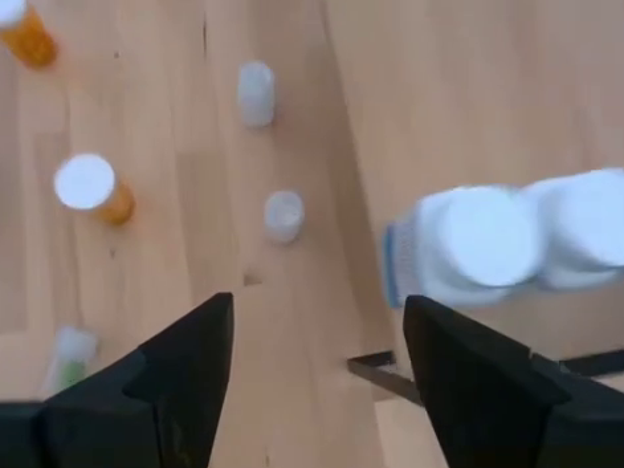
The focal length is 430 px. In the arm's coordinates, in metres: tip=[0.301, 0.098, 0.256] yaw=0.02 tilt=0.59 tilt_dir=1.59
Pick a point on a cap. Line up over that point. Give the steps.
Cap: at (85, 178)
Going straight down, the gripper lands at: (294, 332)
Error right in the picture ≈ -0.161 m
Error up in the picture ≈ 0.112 m
Picture right, in the arm's axes = (cos(yaw), sin(yaw)) = (cos(0.02), sin(0.02)) = (1.000, 0.020)
Picture up, in the arm's axes = (-sin(yaw), cos(yaw)) = (-0.020, 1.000)
Move = error right × picture right + error up × picture up = -0.161 × (1.000, 0.020) + 0.112 × (-0.020, 1.000) = (-0.163, 0.109) m
Target = tip + move = (0.301, 0.098) + (-0.163, 0.109) = (0.138, 0.207) m
Length of the move = √((-0.163)² + 0.109²) = 0.196 m
Lined up to begin with (within 0.02 m)? 0.196 ≥ 0.02, so no
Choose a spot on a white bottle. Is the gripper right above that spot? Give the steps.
White bottle: at (596, 206)
Going straight down, the gripper lands at: (294, 332)
Error right in the picture ≈ 0.111 m
Error up in the picture ≈ 0.044 m
Picture right, in the arm's axes = (cos(yaw), sin(yaw)) = (cos(0.02), sin(0.02)) = (1.000, 0.020)
Picture up, in the arm's axes = (-sin(yaw), cos(yaw)) = (-0.020, 1.000)
Move = error right × picture right + error up × picture up = 0.111 × (1.000, 0.020) + 0.044 × (-0.020, 1.000) = (0.110, 0.046) m
Target = tip + move = (0.301, 0.098) + (0.110, 0.046) = (0.411, 0.144) m
Length of the move = √(0.110² + 0.046²) = 0.119 m
Lined up (within 0.02 m)? 0.119 ≥ 0.02, so no
